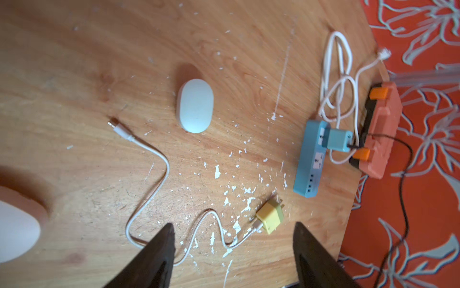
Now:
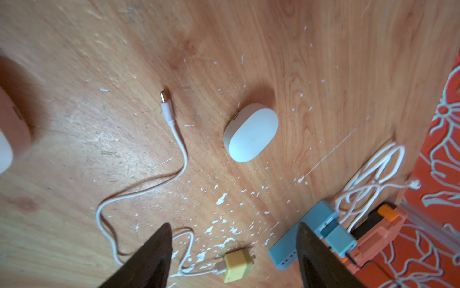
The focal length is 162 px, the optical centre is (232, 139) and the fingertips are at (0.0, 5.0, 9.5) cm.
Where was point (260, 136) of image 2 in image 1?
[201, 102]
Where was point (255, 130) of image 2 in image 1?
[195, 101]
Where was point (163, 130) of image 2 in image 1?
[131, 148]
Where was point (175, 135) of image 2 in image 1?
[142, 146]
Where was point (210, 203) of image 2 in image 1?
[210, 180]
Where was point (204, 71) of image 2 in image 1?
[129, 87]
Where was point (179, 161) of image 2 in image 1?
[160, 163]
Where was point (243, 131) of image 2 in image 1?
[186, 108]
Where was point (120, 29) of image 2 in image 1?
[51, 100]
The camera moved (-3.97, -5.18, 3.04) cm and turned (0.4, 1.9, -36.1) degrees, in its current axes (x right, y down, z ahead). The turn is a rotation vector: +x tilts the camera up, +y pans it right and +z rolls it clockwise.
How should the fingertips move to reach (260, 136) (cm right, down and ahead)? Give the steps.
In image 1: (201, 102)
Lens distortion: small
With the camera's turn undone = (201, 102) rotated by (-0.4, -1.9, 36.1) degrees = (223, 90)
Parallax in y = 90 − 136 = -46 px
Pixels from centre = 90 − 139 = -49 px
Depth = (focal length × move down − pixels from centre × move ahead) / parallax = (162 × (-5.18) − (-49) × 3.04) / (-46) = (-839.16 − (-148.96)) / (-46) = -690.2 / (-46) = 15.0 cm
Right of the camera = (x − centre x) × depth / focal length = (260 − 232) × 15.0 / 162 = 2.6 cm
Down from the camera = (y − centre y) × depth / focal length = (136 − 139) × 15.0 / 162 = -0.3 cm
From the fingertips = (right, down, depth) − fingertips = (2.6, -0.3, 15.0) − (0.0, 5.0, 9.5) = (2.6, -5.3, 5.5) cm
Would the fingertips close on that exact spot? no
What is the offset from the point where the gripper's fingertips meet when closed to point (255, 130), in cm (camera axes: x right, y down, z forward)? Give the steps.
In image 1: (195, 101)
Lens distortion: small
With the camera's turn undone = (195, 101) rotated by (-0.4, -1.9, 36.1) degrees = (219, 86)
Parallax in y = 86 − 130 = -44 px
Pixels from centre = 86 − 139 = -53 px
Depth = (focal length × move down − pixels from centre × move ahead) / parallax = (162 × (-5.18) − (-53) × 3.04) / (-44) = (-839.16 − (-161.12)) / (-44) = -678.04 / (-44) = 15.4 cm
Right of the camera = (x − centre x) × depth / focal length = (255 − 232) × 15.4 / 162 = 2.2 cm
Down from the camera = (y − centre y) × depth / focal length = (130 − 139) × 15.4 / 162 = -0.9 cm
From the fingertips = (right, down, depth) − fingertips = (2.2, -0.9, 15.4) − (0.0, 5.0, 9.5) = (2.2, -5.9, 5.9) cm
Would the fingertips close on that exact spot? no
